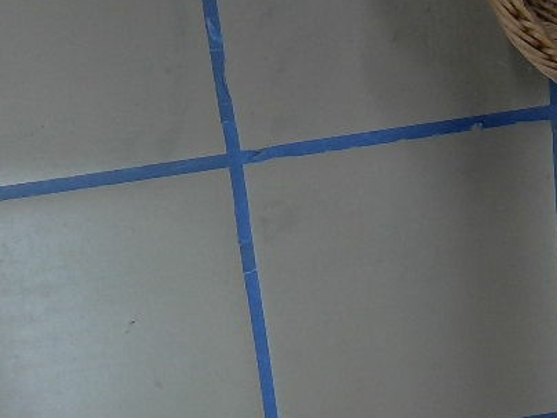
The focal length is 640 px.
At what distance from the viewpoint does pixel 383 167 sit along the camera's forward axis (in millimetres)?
470

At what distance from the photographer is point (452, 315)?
0.488 meters

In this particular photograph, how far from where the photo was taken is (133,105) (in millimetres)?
452

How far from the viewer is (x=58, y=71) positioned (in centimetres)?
44.5

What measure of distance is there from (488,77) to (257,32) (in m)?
0.167

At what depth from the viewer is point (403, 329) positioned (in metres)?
0.487

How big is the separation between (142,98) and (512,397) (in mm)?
361

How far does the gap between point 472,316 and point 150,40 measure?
310mm

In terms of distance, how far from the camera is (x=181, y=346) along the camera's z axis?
0.476 m

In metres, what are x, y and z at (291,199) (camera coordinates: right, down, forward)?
(0.009, -0.007, 0.468)

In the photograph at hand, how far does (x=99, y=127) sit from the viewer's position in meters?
0.452

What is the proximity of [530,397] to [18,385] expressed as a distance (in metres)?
0.395

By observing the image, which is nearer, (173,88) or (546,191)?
(173,88)

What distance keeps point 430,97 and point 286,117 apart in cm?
10.4

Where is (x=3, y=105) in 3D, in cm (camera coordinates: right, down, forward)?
(-19.2, -7.2, 44.5)

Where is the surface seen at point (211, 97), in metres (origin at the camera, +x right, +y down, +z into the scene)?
(-0.047, -0.078, 0.455)

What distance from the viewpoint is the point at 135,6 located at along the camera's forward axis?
1.455 feet

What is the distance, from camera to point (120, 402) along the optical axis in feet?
1.570

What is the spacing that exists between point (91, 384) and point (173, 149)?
0.188 metres
